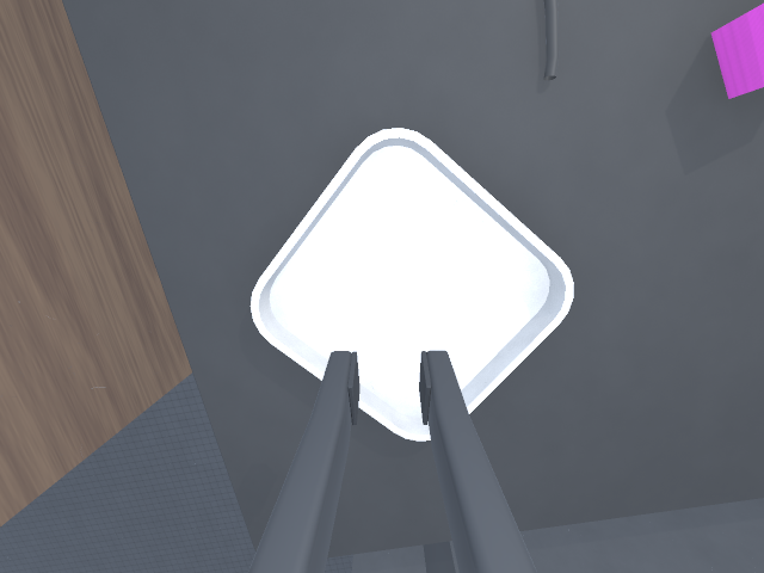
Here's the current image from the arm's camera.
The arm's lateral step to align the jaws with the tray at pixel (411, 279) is 0.014 metres right.
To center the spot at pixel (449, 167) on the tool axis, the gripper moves 0.031 metres right and 0.060 metres up.
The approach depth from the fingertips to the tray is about 0.079 metres.
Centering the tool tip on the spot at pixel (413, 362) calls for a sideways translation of 0.017 metres right.
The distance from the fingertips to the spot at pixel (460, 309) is 0.089 metres.
